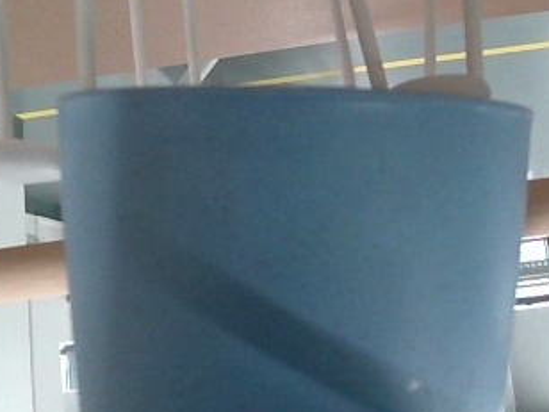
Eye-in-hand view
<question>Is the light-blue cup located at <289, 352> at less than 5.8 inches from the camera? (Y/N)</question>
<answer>Y</answer>
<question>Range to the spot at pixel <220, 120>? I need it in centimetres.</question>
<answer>Close to 8.0 centimetres.</answer>
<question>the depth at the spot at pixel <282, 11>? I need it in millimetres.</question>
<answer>Roughly 423 millimetres.</answer>
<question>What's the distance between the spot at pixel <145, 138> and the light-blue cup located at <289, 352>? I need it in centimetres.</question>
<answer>About 3.1 centimetres apart.</answer>
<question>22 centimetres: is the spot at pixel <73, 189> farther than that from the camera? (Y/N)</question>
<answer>N</answer>
